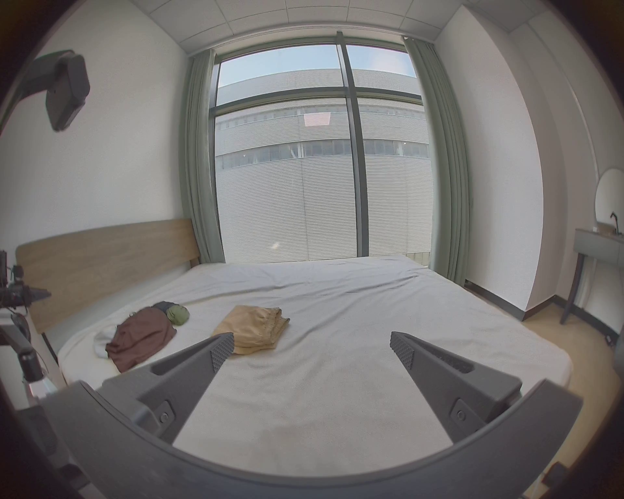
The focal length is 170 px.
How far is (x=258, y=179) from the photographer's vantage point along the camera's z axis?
1512mm

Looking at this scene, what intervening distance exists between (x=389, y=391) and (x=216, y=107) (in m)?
2.40

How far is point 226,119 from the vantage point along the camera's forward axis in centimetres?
140.6

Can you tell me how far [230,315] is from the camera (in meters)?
0.63

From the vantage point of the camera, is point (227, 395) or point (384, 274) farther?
point (384, 274)

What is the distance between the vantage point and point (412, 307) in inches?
24.67

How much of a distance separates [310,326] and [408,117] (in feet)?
6.45

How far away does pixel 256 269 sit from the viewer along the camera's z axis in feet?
4.29

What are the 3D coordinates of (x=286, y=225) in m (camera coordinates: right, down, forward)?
(-0.232, -0.229, 1.570)

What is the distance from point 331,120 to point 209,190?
134.2 centimetres

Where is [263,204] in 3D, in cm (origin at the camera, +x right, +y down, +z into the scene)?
(-45.8, -42.7, 154.7)

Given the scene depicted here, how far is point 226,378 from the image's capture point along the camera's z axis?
1.176ft

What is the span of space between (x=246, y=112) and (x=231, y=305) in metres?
1.83

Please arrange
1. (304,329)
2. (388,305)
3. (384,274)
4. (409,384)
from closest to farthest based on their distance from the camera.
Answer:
(409,384)
(304,329)
(388,305)
(384,274)

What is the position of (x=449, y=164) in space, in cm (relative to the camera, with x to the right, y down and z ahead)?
(126.8, -78.0, 117.2)

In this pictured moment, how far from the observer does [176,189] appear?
1.30 m

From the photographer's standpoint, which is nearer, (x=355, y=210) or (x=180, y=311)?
(x=180, y=311)

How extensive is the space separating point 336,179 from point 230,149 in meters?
1.12

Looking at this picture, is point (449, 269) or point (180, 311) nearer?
point (180, 311)

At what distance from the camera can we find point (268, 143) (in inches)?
57.04

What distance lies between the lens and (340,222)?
1.57 m

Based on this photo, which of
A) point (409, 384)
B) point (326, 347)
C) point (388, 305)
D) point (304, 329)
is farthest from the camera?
point (388, 305)

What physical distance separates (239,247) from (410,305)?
4.979 ft
